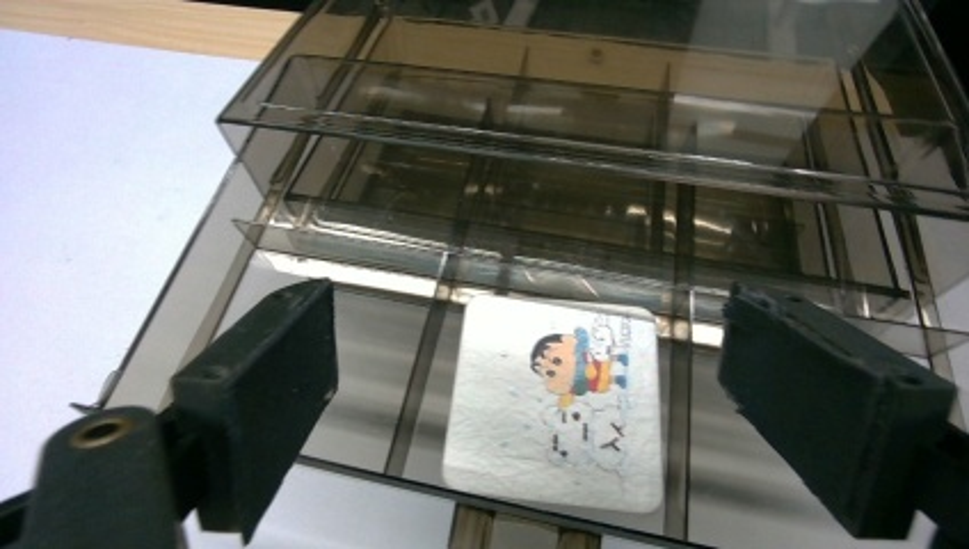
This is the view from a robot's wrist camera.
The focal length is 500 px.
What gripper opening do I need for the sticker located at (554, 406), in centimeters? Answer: 5.7
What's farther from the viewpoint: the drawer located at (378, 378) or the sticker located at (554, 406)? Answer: drawer
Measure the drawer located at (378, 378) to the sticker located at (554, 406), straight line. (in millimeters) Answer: 106
